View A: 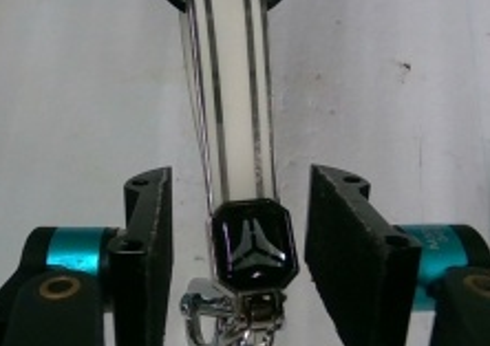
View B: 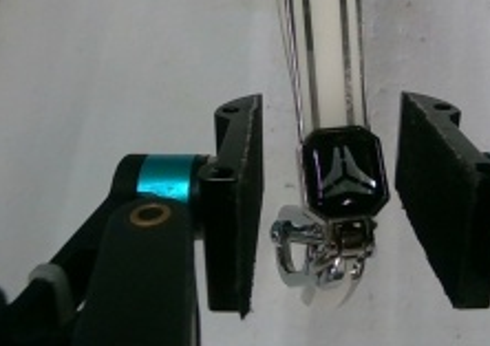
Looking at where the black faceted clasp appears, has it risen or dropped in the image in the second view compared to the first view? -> Risen.
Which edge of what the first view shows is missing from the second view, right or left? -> Right.
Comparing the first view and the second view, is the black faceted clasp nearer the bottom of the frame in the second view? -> No.
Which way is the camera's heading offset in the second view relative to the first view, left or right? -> Left.
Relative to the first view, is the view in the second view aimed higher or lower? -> Lower.
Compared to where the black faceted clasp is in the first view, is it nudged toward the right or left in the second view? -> Right.
